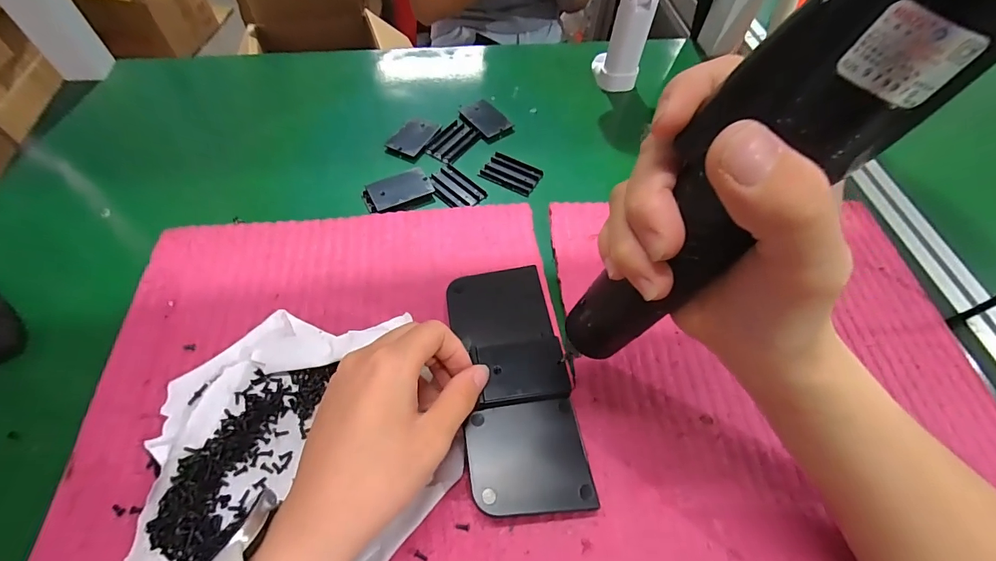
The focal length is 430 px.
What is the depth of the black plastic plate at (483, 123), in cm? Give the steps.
Edge pixels: (468, 105), (503, 136)
True size ≈ 5.1 cm
Apparent size = √((503 − 468)² + (136 − 105)²) = 47 px
Distance = focal length × true size ÷ apparent size = 430 × 5.1 ÷ 47 = 46.7 cm
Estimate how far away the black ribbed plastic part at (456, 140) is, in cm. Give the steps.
Edge pixels: (435, 159), (474, 127)
True size ≈ 5.1 cm
Apparent size = √((474 − 435)² + (159 − 127)²) = 50 px
Distance = focal length × true size ÷ apparent size = 430 × 5.1 ÷ 50 = 43.9 cm
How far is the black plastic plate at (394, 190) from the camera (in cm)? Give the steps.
Edge pixels: (366, 204), (430, 182)
True size ≈ 6.3 cm
Apparent size = √((430 − 366)² + (204 − 182)²) = 68 px
Distance = focal length × true size ÷ apparent size = 430 × 6.3 ÷ 68 = 39.8 cm
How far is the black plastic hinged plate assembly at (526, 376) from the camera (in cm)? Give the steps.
Edge pixels: (496, 271), (538, 514)
True size ≈ 16.0 cm
Apparent size = √((538 − 496)² + (514 − 271)²) = 247 px
Distance = focal length × true size ÷ apparent size = 430 × 16.0 ÷ 247 = 27.9 cm
